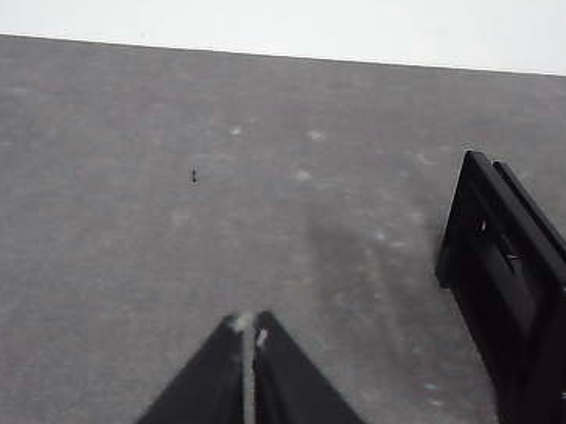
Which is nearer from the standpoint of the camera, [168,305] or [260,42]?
[168,305]

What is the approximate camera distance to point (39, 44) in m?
0.685

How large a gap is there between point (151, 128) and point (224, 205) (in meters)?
0.128

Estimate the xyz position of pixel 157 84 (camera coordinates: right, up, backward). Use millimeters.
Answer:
(-112, 114, -621)

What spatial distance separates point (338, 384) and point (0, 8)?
55.0 centimetres

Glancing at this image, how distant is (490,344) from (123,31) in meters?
0.507

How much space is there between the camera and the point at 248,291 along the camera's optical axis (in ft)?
1.220

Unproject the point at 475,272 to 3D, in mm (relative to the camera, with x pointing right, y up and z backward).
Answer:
(96, -30, -362)

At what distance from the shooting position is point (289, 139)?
54.7cm

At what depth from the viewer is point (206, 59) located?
2.275ft

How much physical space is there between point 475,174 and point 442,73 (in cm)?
39.3

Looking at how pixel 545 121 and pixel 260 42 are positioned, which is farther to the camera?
pixel 260 42

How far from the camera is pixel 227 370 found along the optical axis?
0.330ft

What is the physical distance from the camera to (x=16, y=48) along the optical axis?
669 mm

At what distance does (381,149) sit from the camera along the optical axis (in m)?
0.547

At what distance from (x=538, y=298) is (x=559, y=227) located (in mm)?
202

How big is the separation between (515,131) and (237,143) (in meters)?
0.245

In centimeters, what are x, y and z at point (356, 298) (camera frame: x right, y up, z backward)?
(3.9, -4.6, -37.7)

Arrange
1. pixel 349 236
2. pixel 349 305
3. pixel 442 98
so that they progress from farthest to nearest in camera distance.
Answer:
1. pixel 442 98
2. pixel 349 236
3. pixel 349 305

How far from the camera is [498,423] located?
0.313 metres

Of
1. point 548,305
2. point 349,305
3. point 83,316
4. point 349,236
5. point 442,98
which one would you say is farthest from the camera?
point 442,98

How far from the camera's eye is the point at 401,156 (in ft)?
1.769

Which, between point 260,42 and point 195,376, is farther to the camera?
point 260,42
